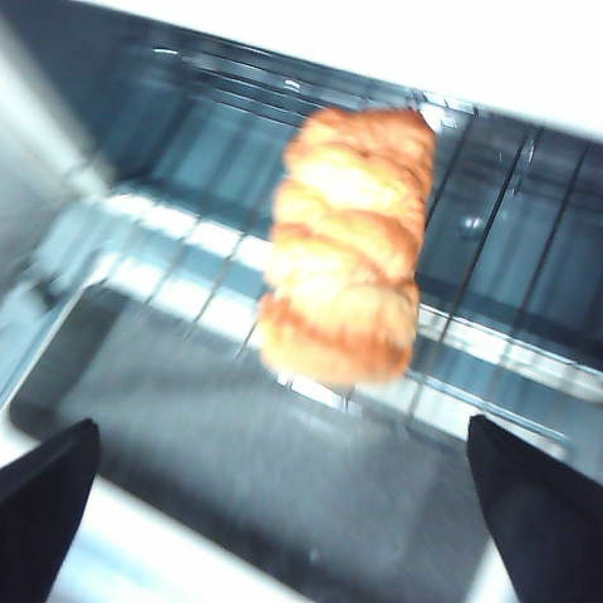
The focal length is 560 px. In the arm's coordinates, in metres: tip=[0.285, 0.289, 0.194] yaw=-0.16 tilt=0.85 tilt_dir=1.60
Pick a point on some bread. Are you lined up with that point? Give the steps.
Bread: at (338, 317)
Where the gripper would land, going straight down: (354, 513)
Gap right in the image: about 0.008 m (measured in the arm's xy plane; from this camera angle, the point appears left of the landing spot)
Gap up in the image: about 0.047 m
Image right, in the arm's axes = (cos(yaw), sin(yaw)) = (cos(-0.16), sin(-0.16)) = (0.987, -0.159)
Image up, in the arm's axes = (-sin(yaw), cos(yaw)) = (0.159, 0.987)
Move = gap right * image right + gap up * image up = 0.008 * (0.987, -0.159) + 0.047 * (0.159, 0.987) = (0.015, 0.045) m
New position = tip + move = (0.285, 0.289) + (0.015, 0.045) = (0.300, 0.334) m
Length of the move = sqrt(0.015^2 + 0.045^2) = 0.047 m
Lined up (within 0.02 m)? 0.047 >= 0.02, so no
